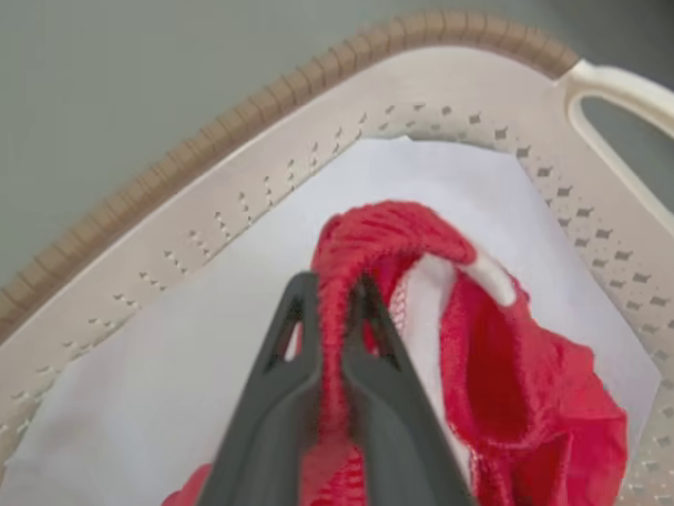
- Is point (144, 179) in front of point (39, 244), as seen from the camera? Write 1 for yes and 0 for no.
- 1
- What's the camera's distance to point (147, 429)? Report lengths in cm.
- 23.1 cm
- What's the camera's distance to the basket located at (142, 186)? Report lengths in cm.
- 16.8 cm
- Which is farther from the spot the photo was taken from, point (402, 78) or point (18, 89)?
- Point (18, 89)
